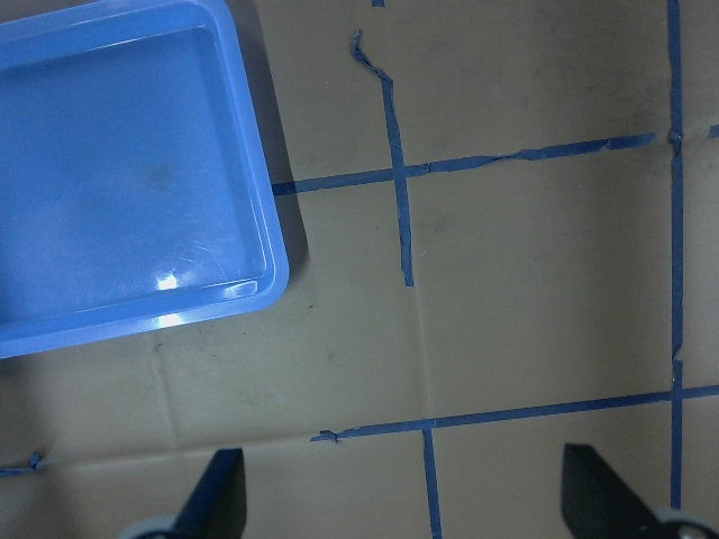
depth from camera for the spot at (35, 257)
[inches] Depth: 18.6 inches.
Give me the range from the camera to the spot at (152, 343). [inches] I'd say 19.3 inches.
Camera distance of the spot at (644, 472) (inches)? That's 20.1 inches.
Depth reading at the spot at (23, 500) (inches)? I'd say 20.8 inches.
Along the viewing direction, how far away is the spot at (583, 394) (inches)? Close to 19.4 inches.
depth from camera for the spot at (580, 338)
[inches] Maybe 19.0 inches.
